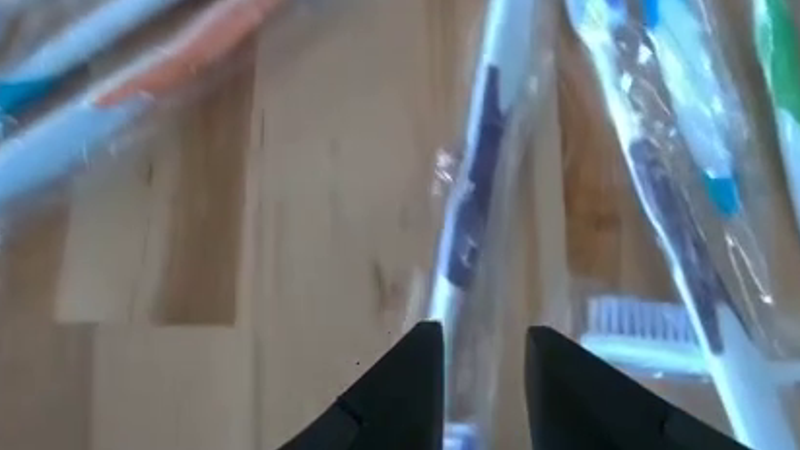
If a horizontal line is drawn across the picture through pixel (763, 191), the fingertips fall below it.
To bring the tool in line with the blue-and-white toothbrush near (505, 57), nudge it right.
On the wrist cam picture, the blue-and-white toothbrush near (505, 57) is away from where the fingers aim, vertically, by 1.8 inches up.
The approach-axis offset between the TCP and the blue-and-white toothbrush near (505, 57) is 3.7 inches.
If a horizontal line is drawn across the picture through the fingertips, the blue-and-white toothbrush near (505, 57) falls above it.
